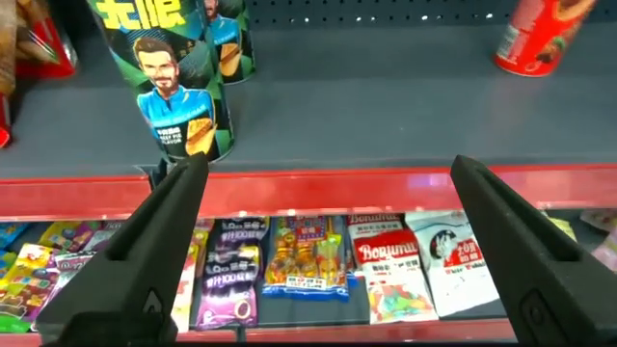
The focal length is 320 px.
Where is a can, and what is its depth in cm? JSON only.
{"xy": [157, 34], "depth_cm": 19.3}
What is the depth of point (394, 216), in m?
0.711
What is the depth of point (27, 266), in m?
0.652
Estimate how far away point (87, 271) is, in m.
0.072
